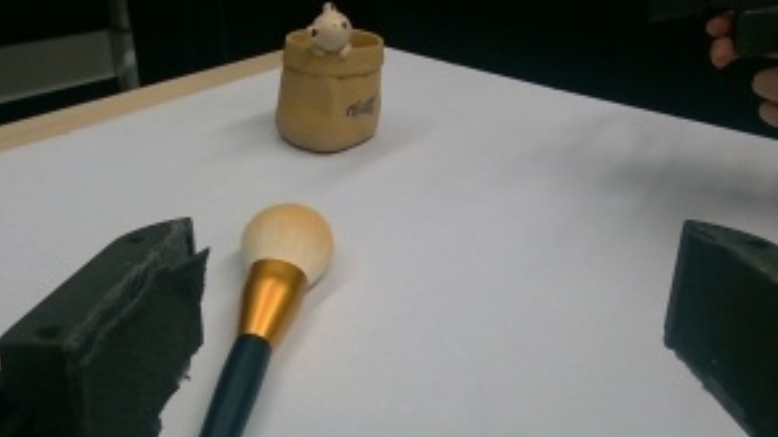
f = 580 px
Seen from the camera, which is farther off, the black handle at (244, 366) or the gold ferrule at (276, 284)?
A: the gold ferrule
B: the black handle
A
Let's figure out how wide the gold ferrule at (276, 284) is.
0.025 m
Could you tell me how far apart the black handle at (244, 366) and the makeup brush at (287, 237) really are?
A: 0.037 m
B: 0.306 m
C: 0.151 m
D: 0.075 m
D
